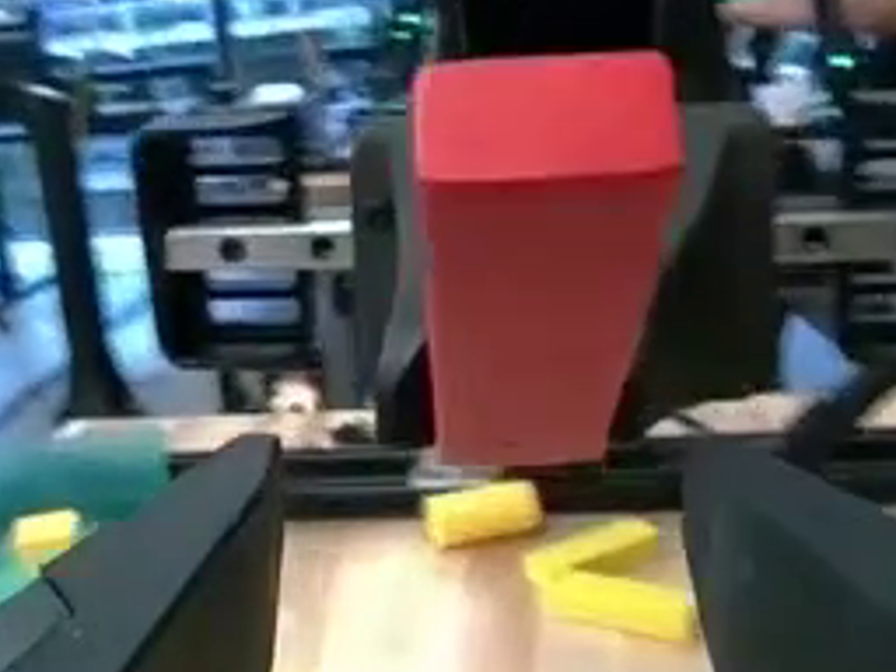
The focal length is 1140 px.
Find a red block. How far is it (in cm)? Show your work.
Position in the image: (544, 131)
Edge pixels: (428, 268), (662, 251)
Apparent size = sqrt((662 - 428)^2 + (268 - 251)^2) = 235 px
Physical size ≈ 2.4 cm
Depth = focal length * physical size / apparent size = 1140 * 2.4 / 235 = 11.6 cm
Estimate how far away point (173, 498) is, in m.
0.09
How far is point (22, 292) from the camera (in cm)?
480.5
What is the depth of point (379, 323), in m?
0.23
